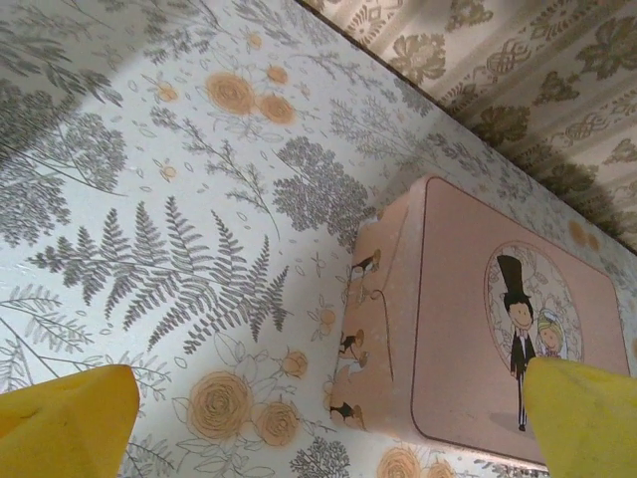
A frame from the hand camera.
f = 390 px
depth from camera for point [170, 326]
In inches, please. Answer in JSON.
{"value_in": 9.5}
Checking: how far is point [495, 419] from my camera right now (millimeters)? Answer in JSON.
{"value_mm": 236}
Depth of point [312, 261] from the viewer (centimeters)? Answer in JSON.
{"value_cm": 30.9}
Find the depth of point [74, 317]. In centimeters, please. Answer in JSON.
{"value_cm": 21.7}
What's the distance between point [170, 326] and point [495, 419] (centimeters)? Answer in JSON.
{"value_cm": 20.9}
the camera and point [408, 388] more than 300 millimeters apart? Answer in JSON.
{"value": false}
